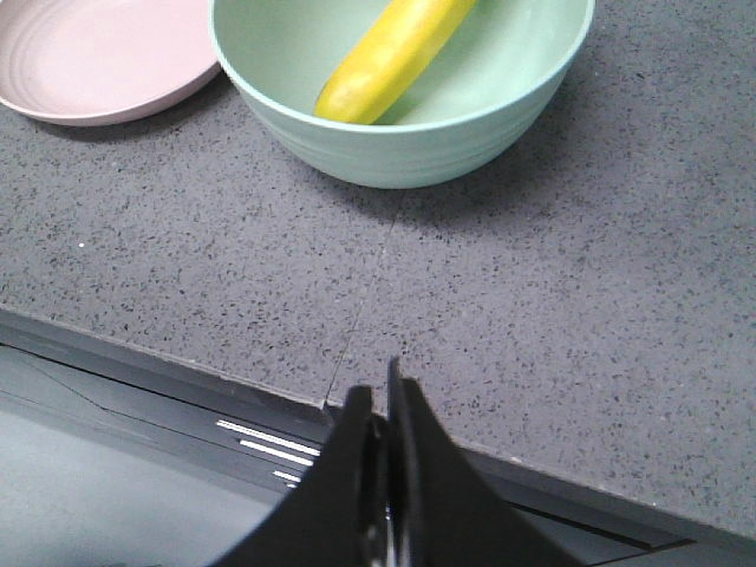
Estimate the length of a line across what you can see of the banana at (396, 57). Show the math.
Physical size ≈ 3.9 cm
Endpoints: (366, 33), (418, 76)
Apparent size = √((418 − 366)² + (76 − 33)²) = 67 px
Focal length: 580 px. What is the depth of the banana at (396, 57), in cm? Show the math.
Depth = focal length × physical size / apparent size = 580 × 3.9 / 67 = 33.8 cm
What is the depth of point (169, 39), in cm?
43.0
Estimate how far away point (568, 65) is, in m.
0.270
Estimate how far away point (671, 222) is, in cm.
33.0
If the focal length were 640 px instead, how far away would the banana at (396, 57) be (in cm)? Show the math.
Depth = focal length × physical size / apparent size = 640 × 3.9 / 67 = 37.3 cm
